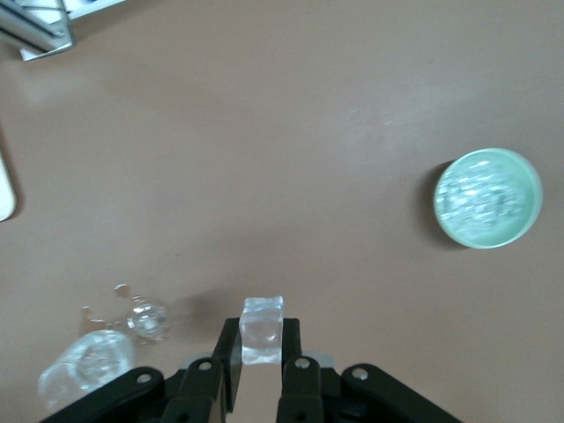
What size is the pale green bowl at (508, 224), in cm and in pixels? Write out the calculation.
Physical size ≈ 13.3 cm
Opposite edges: (473, 153), (503, 244)
Size in pixels = √((503 - 473)² + (244 - 153)²) = 96 px
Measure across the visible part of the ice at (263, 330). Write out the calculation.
Physical size ≈ 1.8 cm
Opposite edges: (240, 330), (281, 330)
Size in pixels = 281 - 240 = 41 px
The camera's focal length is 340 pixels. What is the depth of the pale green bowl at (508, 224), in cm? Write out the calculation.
Distance from the camera = focal length × physical size / size in pixels = 340 × 13.3 / 96 = 47.1 cm
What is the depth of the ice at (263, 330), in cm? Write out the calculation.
Distance from the camera = focal length × physical size / size in pixels = 340 × 1.8 / 41 = 14.9 cm
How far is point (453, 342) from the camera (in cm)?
53.4
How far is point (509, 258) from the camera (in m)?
0.516
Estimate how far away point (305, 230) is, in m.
0.533
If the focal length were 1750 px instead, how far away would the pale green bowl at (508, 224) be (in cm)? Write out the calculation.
Distance from the camera = focal length × physical size / size in pixels = 1750 × 13.3 / 96 = 242.4 cm
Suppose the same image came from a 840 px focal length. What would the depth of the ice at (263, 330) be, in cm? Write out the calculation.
Distance from the camera = focal length × physical size / size in pixels = 840 × 1.8 / 41 = 36.9 cm
